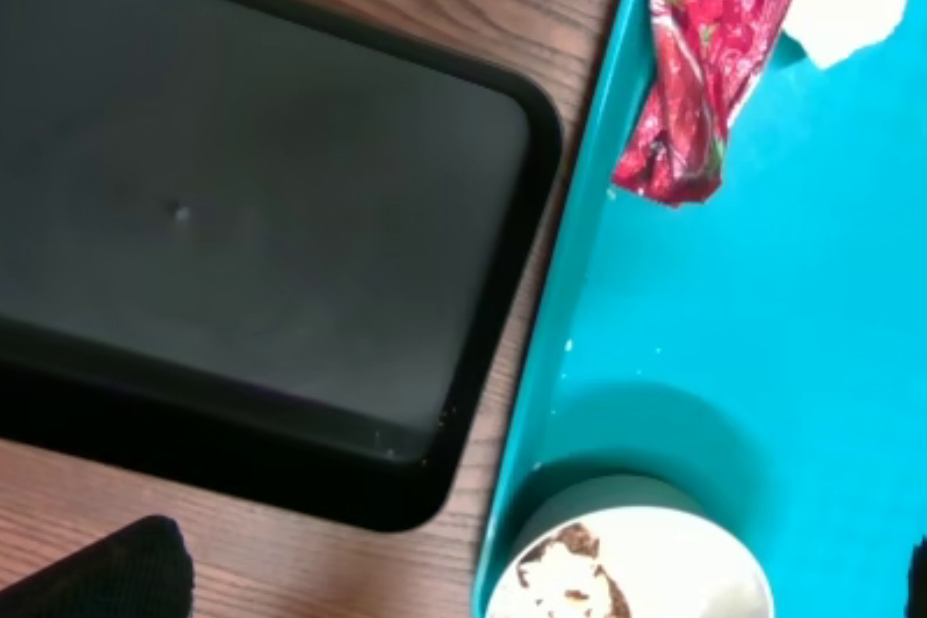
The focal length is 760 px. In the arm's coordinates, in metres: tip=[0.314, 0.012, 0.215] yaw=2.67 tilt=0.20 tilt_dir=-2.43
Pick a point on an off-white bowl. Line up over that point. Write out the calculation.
Off-white bowl: pixel (626, 507)
Spot straight below the gripper: (510, 233)
Gap right in the picture: about 0.045 m
Gap up in the picture: about -0.108 m
Picture right, in the arm's axes = (cos(yaw), sin(yaw)) = (cos(2.67), sin(2.67)) = (-0.891, 0.454)
Picture up, in the arm's axes = (-sin(yaw), cos(yaw)) = (-0.454, -0.891)
Move = gap right * picture right + gap up * picture up = 0.045 * (-0.891, 0.454) + (-0.108) * (-0.454, -0.891) = (0.009, 0.117) m
Target = tip + move = (0.314, 0.012) + (0.009, 0.117) = (0.323, 0.129) m
Length of the move = sqrt(0.009^2 + 0.117^2) = 0.117 m
Lined up to begin with (within 0.02 m)? 0.117 >= 0.02, so no
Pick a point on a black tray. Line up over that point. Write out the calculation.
Black tray: pixel (175, 193)
Spot straight below the gripper: (510, 233)
Gap right in the picture: about -0.132 m
Gap up in the picture: about 0.016 m
Picture right, in the arm's axes = (cos(yaw), sin(yaw)) = (cos(2.67), sin(2.67)) = (-0.891, 0.454)
Picture up, in the arm's axes = (-sin(yaw), cos(yaw)) = (-0.454, -0.891)
Move = gap right * picture right + gap up * picture up = -0.132 * (-0.891, 0.454) + 0.016 * (-0.454, -0.891) = (0.110, -0.074) m
Target = tip + move = (0.314, 0.012) + (0.110, -0.074) = (0.424, -0.062) m
Length of the move = sqrt(0.110^2 + (-0.074)^2) = 0.133 m
Lined up to begin with (within 0.02 m)? 0.133 >= 0.02, so no
